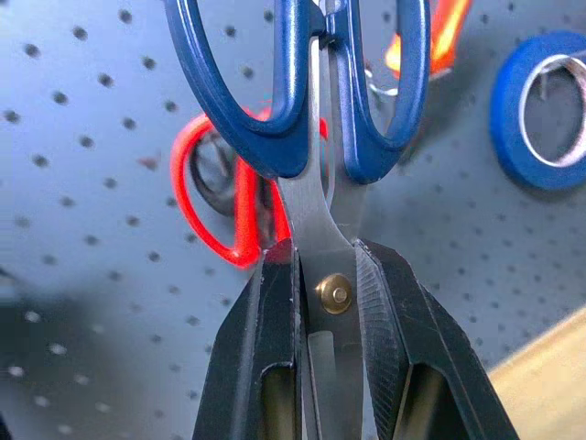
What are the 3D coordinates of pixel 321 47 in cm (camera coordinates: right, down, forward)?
(0.8, -4.7, 9.6)

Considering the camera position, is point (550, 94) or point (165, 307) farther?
point (550, 94)

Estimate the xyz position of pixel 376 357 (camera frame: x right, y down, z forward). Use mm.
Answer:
(18, 28, 75)

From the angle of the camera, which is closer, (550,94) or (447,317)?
(447,317)

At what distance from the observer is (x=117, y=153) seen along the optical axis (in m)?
0.209

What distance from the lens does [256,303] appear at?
0.073 metres

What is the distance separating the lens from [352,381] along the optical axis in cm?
9.3

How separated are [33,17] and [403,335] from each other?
0.234 metres

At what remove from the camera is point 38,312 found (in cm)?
21.7

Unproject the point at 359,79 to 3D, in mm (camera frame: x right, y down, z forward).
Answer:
(18, -38, 95)

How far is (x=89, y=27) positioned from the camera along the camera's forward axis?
0.636 ft

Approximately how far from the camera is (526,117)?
274mm

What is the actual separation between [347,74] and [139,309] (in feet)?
0.660

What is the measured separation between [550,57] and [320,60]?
257mm

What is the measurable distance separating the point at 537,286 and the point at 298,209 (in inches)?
12.90

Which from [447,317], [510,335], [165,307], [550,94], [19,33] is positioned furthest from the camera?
[510,335]

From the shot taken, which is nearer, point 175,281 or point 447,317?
point 447,317

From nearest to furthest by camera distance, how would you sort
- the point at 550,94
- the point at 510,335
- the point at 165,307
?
the point at 165,307
the point at 550,94
the point at 510,335

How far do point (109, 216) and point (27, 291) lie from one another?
65 mm

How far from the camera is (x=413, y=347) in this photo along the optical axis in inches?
2.45

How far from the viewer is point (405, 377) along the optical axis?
62 millimetres

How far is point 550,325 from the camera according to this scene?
340 millimetres

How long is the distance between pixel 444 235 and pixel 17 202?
28.4 centimetres
